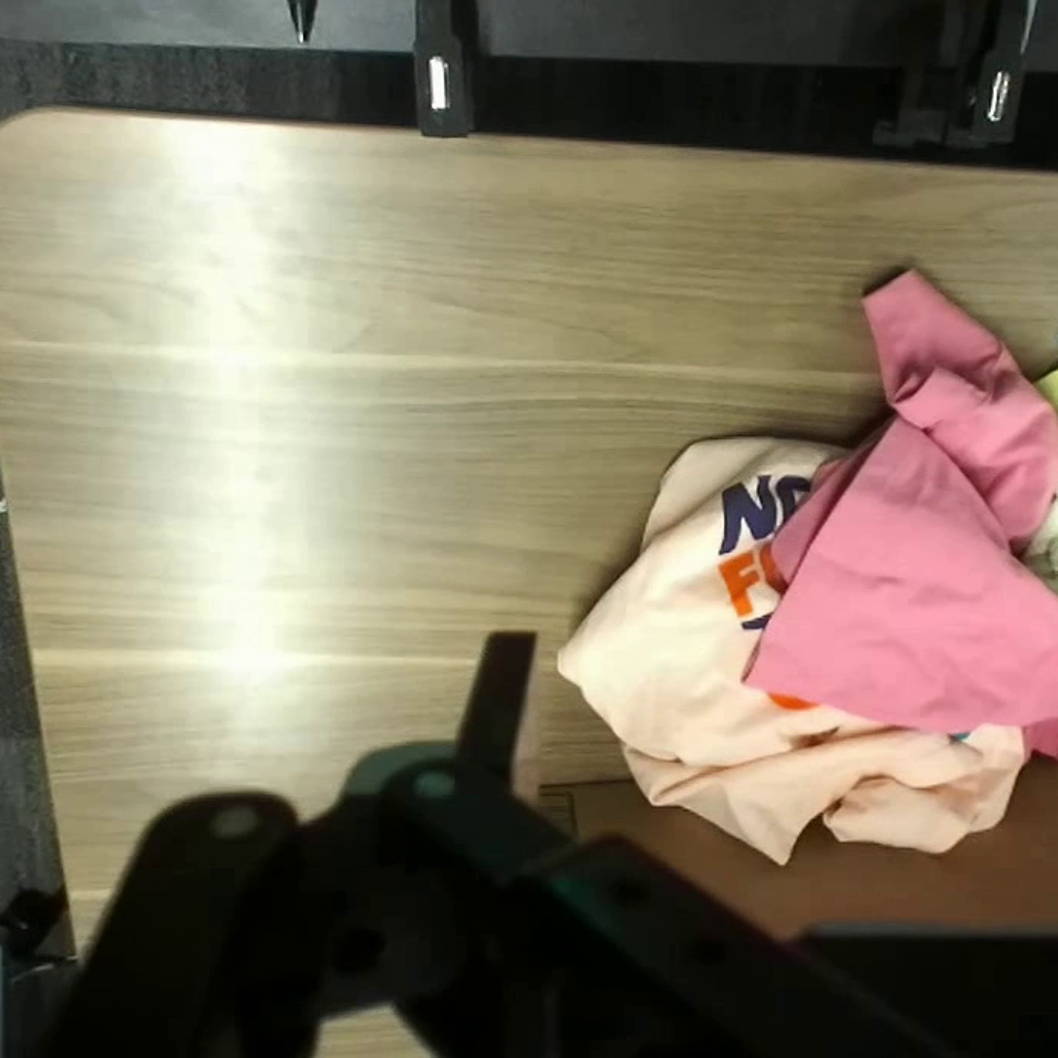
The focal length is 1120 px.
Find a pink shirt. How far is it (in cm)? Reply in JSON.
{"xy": [922, 637], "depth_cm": 57.7}
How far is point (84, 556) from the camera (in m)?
0.584
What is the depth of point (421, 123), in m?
0.432
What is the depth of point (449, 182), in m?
0.531
